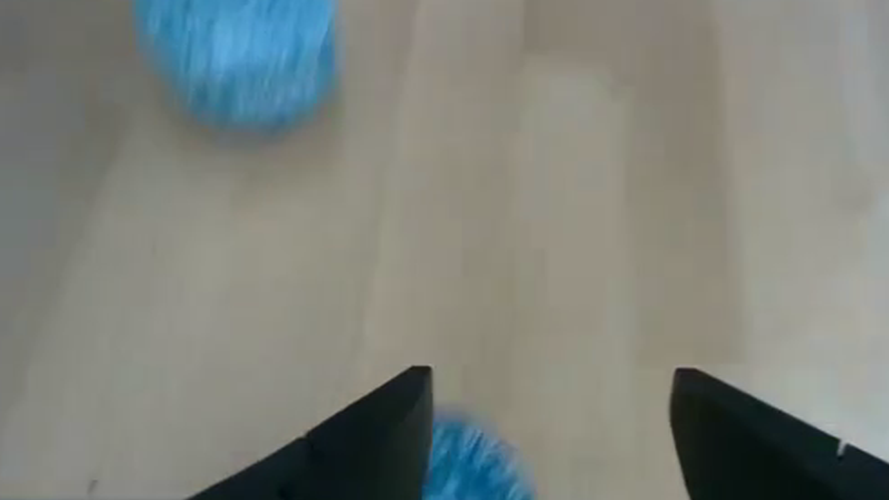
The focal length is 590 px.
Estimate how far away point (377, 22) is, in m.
0.252
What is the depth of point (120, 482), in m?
0.165
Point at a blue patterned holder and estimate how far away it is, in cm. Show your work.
Pixel: (234, 13)
Endpoints: (145, 44), (332, 44)
Size in the image = 332 - 145 = 187 px
Actual size ≈ 5.7 cm
Depth = focal length · actual size / size in the image = 590 · 5.7 / 187 = 18.0 cm
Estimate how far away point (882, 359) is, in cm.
23.5
